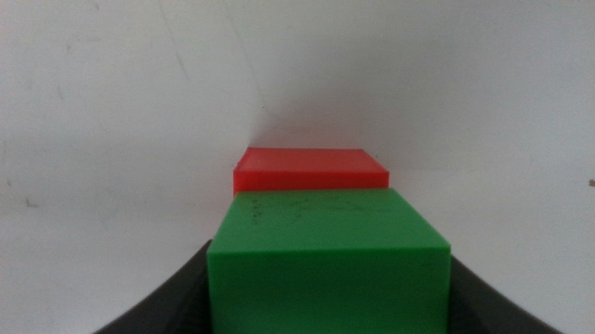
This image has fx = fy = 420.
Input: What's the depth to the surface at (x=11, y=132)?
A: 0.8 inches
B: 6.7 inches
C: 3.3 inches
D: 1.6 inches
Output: B
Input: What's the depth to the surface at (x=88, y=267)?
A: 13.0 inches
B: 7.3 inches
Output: B
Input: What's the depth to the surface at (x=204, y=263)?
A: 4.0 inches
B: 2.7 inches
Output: A
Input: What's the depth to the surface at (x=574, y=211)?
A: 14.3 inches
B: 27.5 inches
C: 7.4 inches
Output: C
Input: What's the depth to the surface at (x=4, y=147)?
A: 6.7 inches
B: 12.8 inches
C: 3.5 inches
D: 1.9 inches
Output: A
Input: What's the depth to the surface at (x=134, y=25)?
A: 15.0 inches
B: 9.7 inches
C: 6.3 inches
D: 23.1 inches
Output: C
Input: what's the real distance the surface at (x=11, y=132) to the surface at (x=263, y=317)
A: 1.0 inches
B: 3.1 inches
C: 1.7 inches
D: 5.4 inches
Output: D
